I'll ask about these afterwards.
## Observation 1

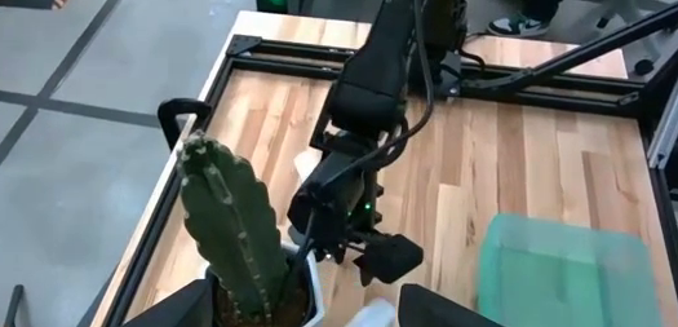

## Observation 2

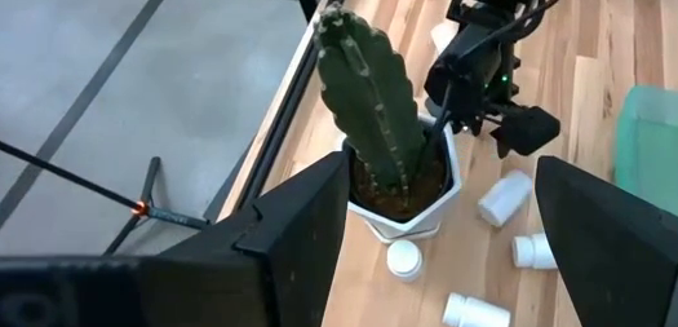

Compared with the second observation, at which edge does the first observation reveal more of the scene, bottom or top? top
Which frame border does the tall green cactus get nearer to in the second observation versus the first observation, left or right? right
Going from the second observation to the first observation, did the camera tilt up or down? up
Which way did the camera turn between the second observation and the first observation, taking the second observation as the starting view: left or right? right
